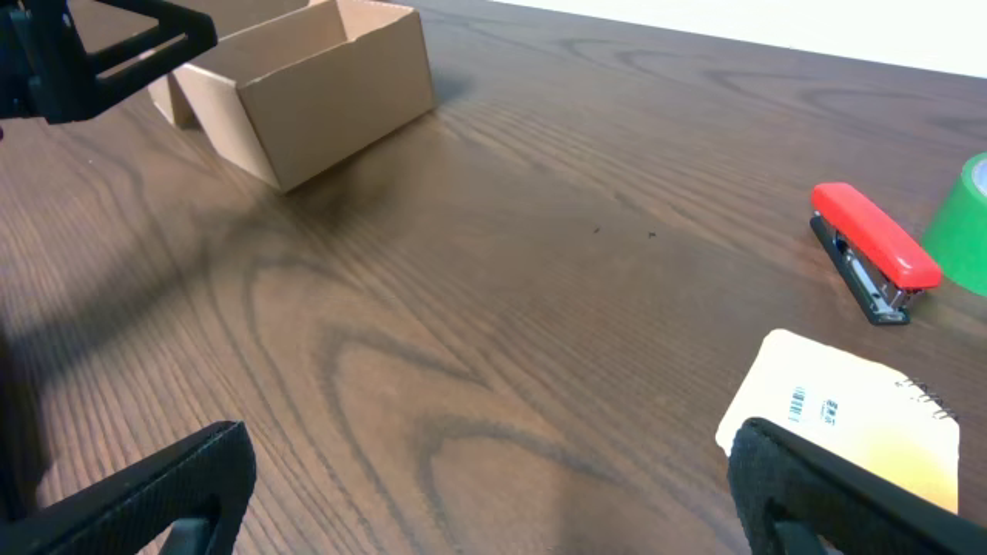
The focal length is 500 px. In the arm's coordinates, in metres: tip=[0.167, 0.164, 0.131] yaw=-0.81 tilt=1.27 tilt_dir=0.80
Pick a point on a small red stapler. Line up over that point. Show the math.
Small red stapler: at (889, 270)
Going straight down, the gripper lands: below the picture
Error right in the picture: about 0.196 m
Error up in the picture: about 0.148 m
Picture right, in the arm's axes = (cos(yaw), sin(yaw)) = (cos(-0.81), sin(-0.81)) = (0.689, -0.724)
Picture up, in the arm's axes = (-sin(yaw), cos(yaw)) = (0.724, 0.689)
Move = error right * picture right + error up * picture up = 0.196 * (0.689, -0.724) + 0.148 * (0.724, 0.689) = (0.242, -0.040) m
Goal = tip + move = (0.167, 0.164) + (0.242, -0.040) = (0.409, 0.124) m
Length of the move = sqrt(0.242^2 + (-0.040)^2) = 0.245 m
Lined up to begin with (within 0.02 m)? 0.245 >= 0.02, so no
